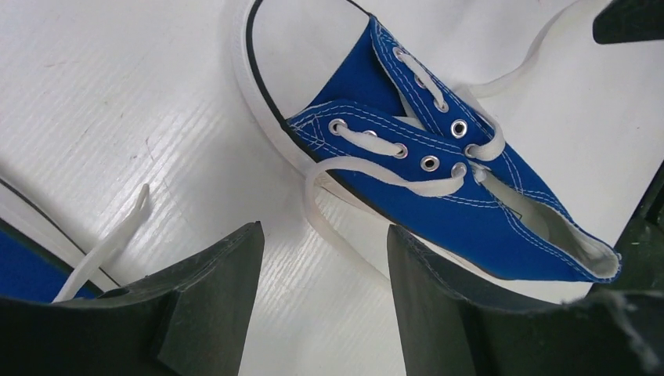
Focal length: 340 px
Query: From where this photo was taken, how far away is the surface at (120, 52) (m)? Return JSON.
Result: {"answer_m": 0.171}
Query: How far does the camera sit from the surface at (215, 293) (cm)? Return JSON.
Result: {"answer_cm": 9.3}
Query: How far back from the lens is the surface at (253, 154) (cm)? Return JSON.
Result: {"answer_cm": 19.7}
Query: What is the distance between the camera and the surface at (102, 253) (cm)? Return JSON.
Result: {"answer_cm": 17.6}
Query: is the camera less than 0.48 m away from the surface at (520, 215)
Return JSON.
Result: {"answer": true}
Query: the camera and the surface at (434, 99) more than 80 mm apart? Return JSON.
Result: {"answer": true}
